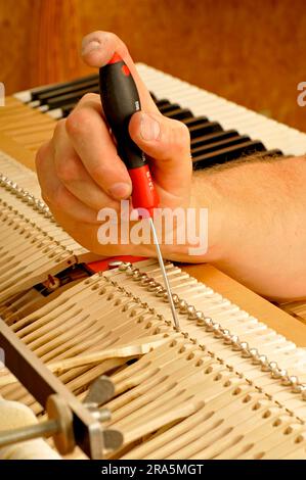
The maximum extent of the screwdriver is roughly 19.5 cm.
The distance from the camera to the screwdriver is 103.5 cm.
